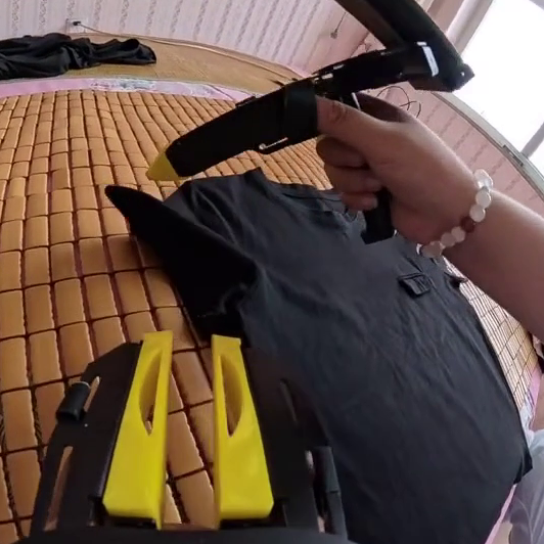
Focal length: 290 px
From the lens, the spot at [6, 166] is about 23.5cm away.
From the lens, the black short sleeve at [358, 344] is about 29.2cm away.
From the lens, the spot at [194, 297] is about 22.7cm away.
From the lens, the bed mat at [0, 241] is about 17.5cm away.
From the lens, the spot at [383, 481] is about 20.3cm away.
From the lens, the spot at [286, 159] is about 52.2cm away.
